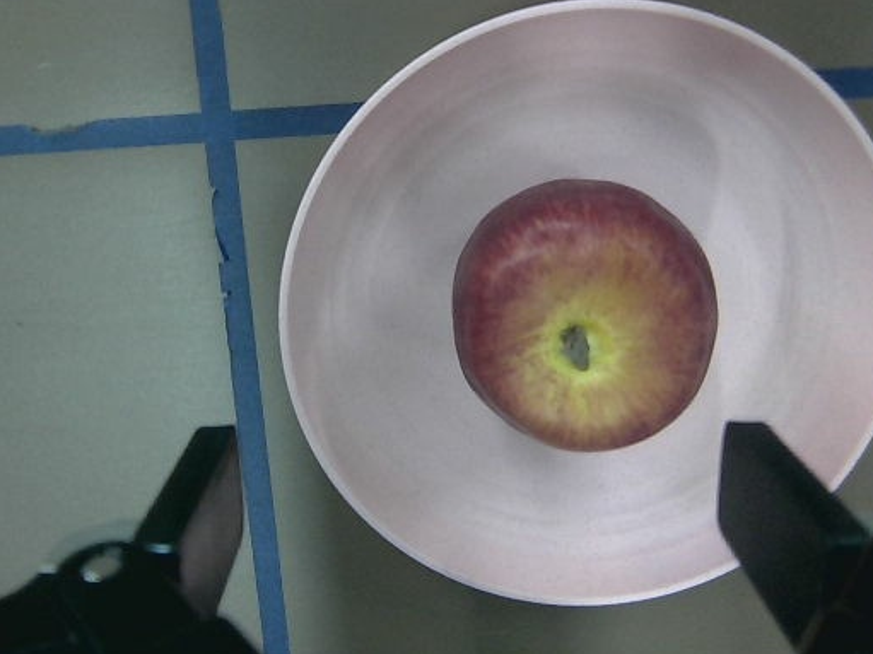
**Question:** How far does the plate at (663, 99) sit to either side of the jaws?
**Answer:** 2.5 inches right

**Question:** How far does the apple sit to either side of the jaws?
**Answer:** 1.2 inches right

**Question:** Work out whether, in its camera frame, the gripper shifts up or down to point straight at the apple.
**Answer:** up

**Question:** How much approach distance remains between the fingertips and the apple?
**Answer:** about 1.9 inches

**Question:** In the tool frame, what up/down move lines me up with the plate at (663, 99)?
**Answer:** 2.6 inches up

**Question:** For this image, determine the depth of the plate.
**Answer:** about 9.9 inches

